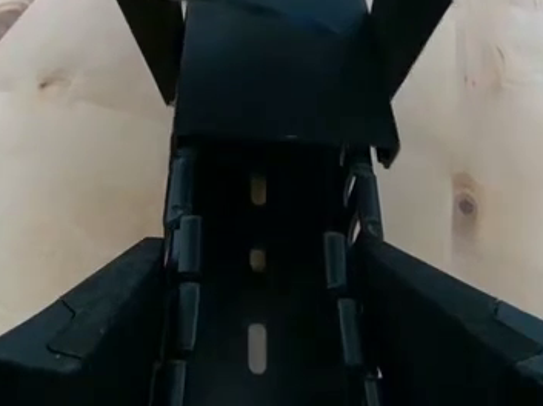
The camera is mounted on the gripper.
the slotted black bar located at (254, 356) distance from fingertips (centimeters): 2
